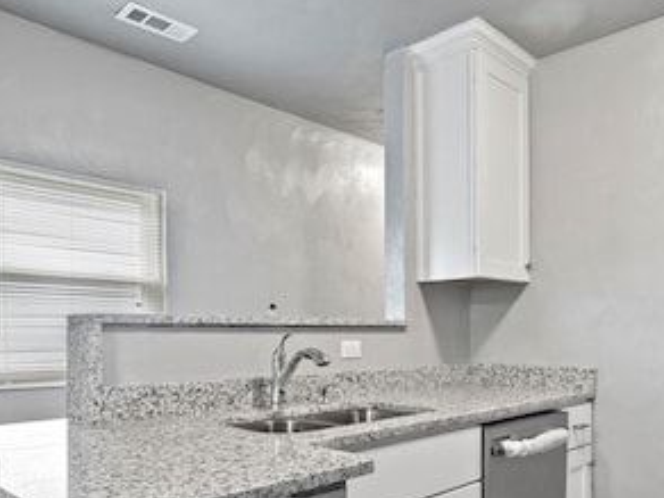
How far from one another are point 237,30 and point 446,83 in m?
0.89

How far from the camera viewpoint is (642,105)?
2493mm

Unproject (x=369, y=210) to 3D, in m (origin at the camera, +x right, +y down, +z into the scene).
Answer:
(0.25, -0.23, 4.06)

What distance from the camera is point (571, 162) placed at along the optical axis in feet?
8.78

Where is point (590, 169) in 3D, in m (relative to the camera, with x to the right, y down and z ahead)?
(1.10, -0.32, 2.61)

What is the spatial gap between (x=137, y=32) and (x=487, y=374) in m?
2.13

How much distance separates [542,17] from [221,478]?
2.28m

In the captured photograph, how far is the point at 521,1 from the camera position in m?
2.42

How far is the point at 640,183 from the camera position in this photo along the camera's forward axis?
8.05 feet

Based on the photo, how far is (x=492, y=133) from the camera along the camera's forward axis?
2623mm

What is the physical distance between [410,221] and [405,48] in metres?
0.75

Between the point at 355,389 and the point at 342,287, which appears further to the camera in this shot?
the point at 342,287

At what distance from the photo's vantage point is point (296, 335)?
2116 mm

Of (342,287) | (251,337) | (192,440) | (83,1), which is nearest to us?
(192,440)

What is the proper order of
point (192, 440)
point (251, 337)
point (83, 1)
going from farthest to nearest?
1. point (83, 1)
2. point (251, 337)
3. point (192, 440)

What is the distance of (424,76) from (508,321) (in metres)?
1.17

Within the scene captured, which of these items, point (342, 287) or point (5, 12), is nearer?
point (5, 12)

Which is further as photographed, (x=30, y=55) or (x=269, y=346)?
(x=30, y=55)

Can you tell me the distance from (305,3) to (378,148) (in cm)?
182

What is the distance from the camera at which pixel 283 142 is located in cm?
354

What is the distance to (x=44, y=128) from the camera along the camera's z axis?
2565 millimetres

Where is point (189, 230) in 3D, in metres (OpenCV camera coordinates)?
(-0.69, -0.07, 3.00)

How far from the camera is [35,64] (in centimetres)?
258
